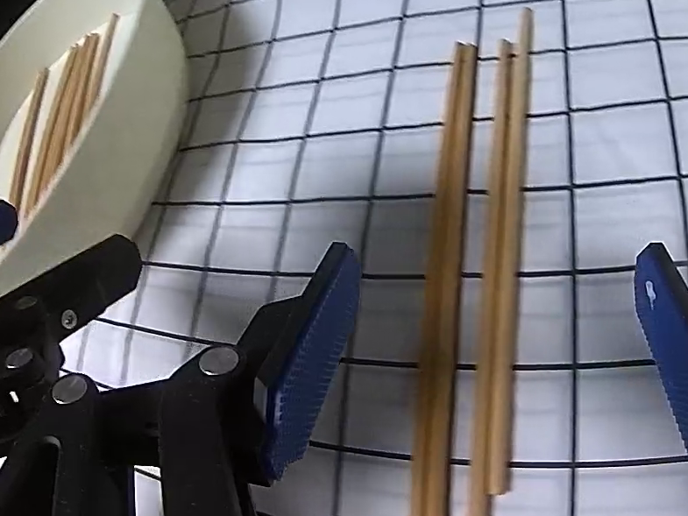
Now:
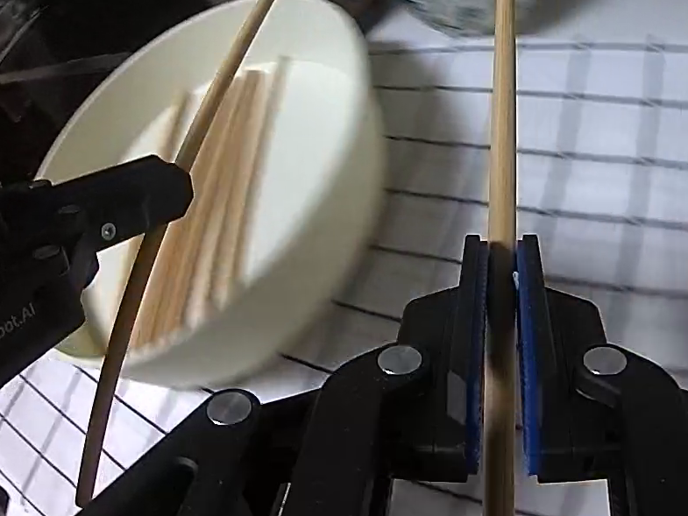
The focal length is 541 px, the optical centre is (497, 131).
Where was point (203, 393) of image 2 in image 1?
hidden
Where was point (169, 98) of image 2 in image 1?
[30, 82]
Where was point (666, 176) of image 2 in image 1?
[428, 25]
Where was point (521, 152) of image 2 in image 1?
[302, 36]
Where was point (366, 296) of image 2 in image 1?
[179, 190]
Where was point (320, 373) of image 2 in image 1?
[151, 269]
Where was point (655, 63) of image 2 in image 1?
out of view
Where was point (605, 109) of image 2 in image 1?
out of view
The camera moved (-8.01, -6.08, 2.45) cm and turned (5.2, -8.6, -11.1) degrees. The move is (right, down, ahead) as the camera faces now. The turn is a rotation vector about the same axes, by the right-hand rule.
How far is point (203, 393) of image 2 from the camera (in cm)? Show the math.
In image 1: hidden, so can't triangulate
Depth ≈ 25.6 cm
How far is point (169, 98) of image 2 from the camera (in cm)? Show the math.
In image 1: (30, 82)
Lens distortion: too large to triangulate
Depth ≈ 40.5 cm
